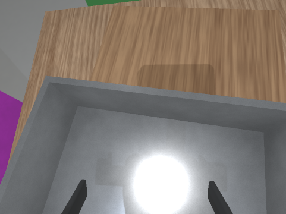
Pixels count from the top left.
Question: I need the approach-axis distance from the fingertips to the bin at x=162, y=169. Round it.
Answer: 0.06 m

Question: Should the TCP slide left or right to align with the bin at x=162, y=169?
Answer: Right

